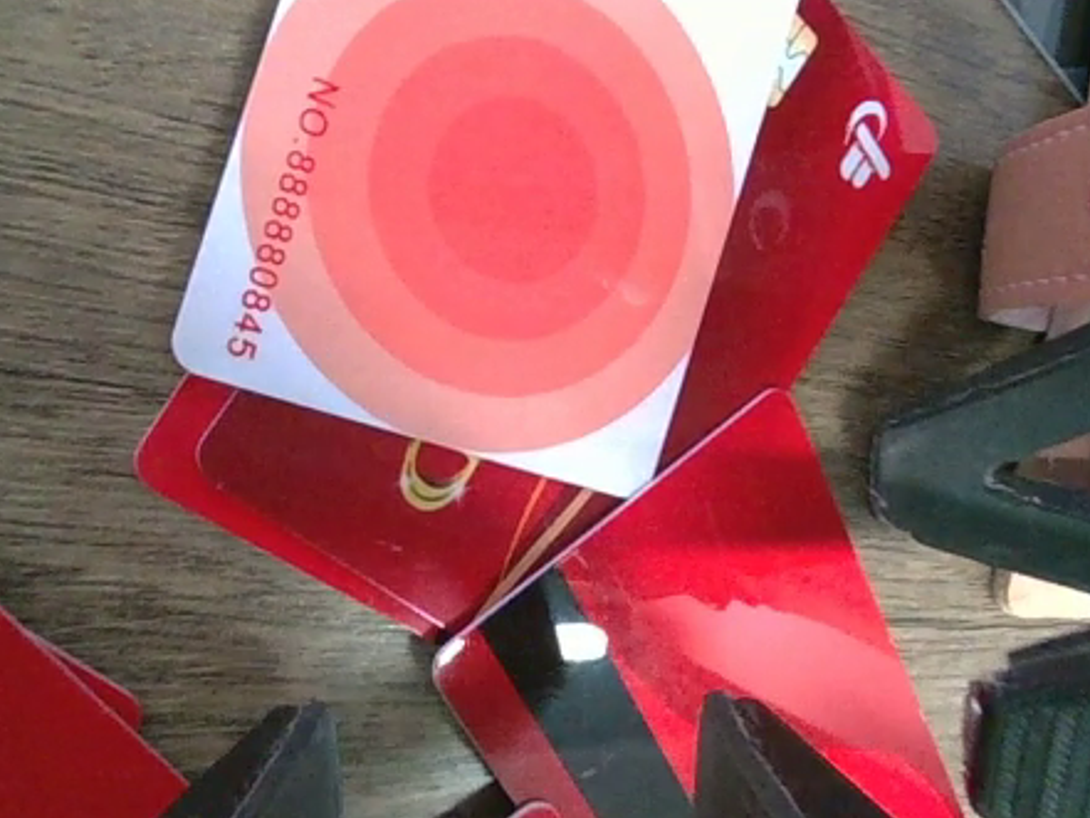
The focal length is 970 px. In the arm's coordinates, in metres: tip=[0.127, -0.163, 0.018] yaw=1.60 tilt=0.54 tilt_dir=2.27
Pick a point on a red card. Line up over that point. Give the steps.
Red card: at (720, 584)
Spot straight below the gripper: (477, 717)
Offset right in the image: about 0.032 m
Offset up in the image: about 0.010 m
Image right, in the arm's axes = (cos(yaw), sin(yaw)) = (cos(1.60), sin(1.60)) = (-0.029, 1.000)
Image up, in the arm's axes = (-sin(yaw), cos(yaw)) = (-1.000, -0.029)
Move = offset right * image right + offset up * image up = 0.032 * (-0.029, 1.000) + 0.010 * (-1.000, -0.029) = (-0.011, 0.032) m
Goal = tip + move = (0.127, -0.163) + (-0.011, 0.032) = (0.116, -0.131) m
Distance to move = sqrt((-0.011)^2 + 0.032^2) = 0.034 m
Lined up before the move (within 0.02 m)? 0.034 >= 0.02, so no
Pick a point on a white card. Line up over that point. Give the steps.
White card: at (517, 75)
Spot straight below the gripper: (477, 717)
Offset right in the image: about 0.005 m
Offset up in the image: about 0.068 m
Image right, in the arm's axes = (cos(yaw), sin(yaw)) = (cos(1.60), sin(1.60)) = (-0.029, 1.000)
Image up, in the arm's axes = (-sin(yaw), cos(yaw)) = (-1.000, -0.029)
Move = offset right * image right + offset up * image up = 0.005 * (-0.029, 1.000) + 0.068 * (-1.000, -0.029) = (-0.068, 0.003) m
Goal = tip + move = (0.127, -0.163) + (-0.068, 0.003) = (0.059, -0.160) m
Distance to move = sqrt((-0.068)^2 + 0.003^2) = 0.068 m
Lined up before the move (within 0.02 m)? 0.068 >= 0.02, so no
